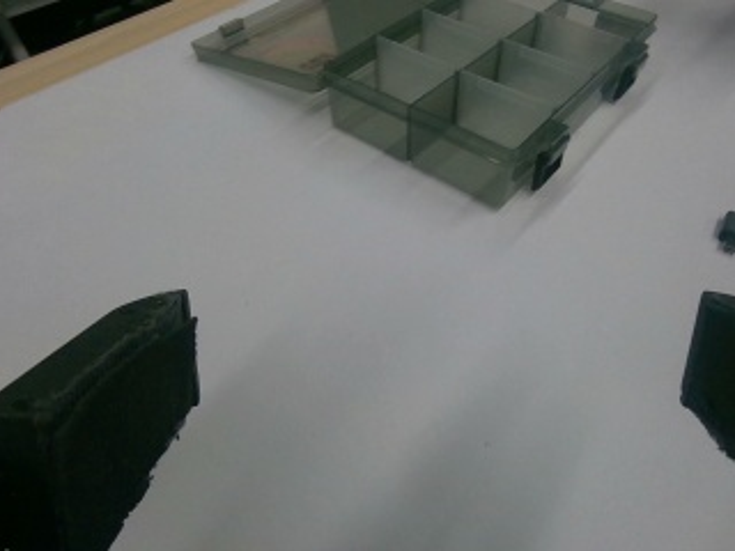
Which one is closer up, the spot at pixel [329, 524] or the spot at pixel [614, 297]?
A) the spot at pixel [329, 524]
B) the spot at pixel [614, 297]
A
What distance is the spot at pixel [382, 393] from the camera at?
A) 38.6 centimetres
B) 21.3 centimetres
B
What depth does the camera see the spot at pixel [568, 444] at?
A) 19.6 centimetres
B) 13.6 centimetres
A
